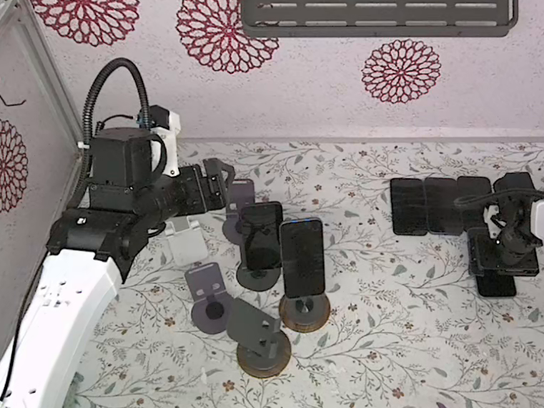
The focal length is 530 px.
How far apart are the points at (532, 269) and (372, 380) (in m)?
0.34
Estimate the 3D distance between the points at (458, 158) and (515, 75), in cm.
21.4
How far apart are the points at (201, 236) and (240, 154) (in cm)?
24.5
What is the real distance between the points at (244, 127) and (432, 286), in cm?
57.5
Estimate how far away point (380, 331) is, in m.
0.94
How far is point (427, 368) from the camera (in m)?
0.90
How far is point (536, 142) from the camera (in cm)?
124.8
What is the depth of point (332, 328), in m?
0.95
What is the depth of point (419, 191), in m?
1.15
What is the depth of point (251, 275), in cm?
101.0
